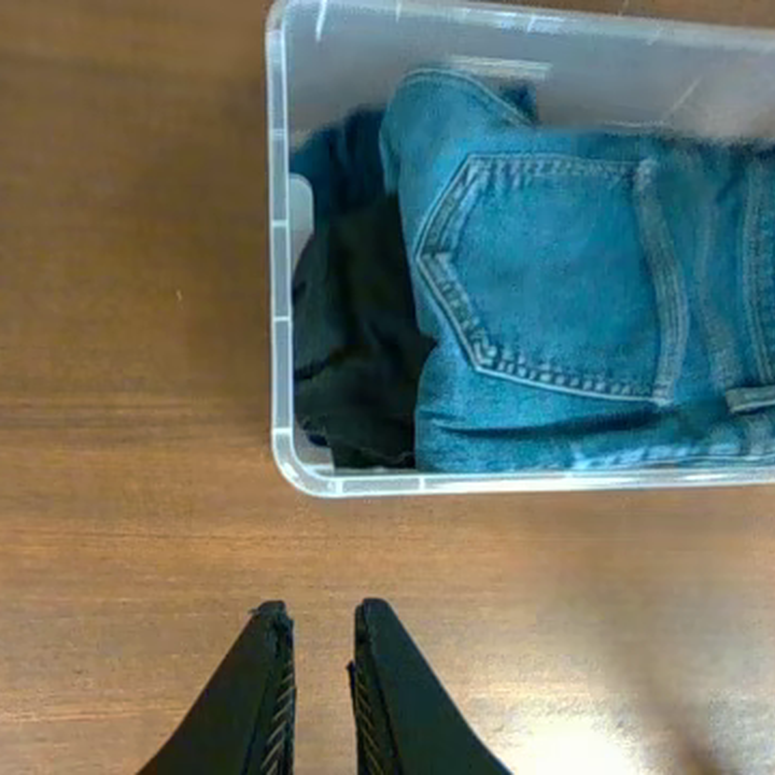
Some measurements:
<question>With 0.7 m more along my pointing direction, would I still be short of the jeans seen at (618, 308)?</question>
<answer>no</answer>
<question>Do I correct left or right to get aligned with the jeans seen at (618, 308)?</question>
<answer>right</answer>
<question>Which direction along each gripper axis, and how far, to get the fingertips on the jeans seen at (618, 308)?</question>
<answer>right by 0.158 m, down by 0.057 m and forward by 0.292 m</answer>
